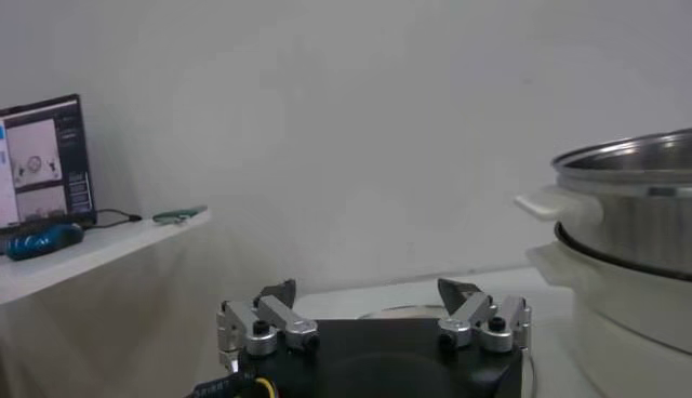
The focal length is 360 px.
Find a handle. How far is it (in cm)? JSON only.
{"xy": [554, 203], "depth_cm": 29.9}
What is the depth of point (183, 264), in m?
0.77
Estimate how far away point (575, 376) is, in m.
0.36
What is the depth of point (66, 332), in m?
0.85
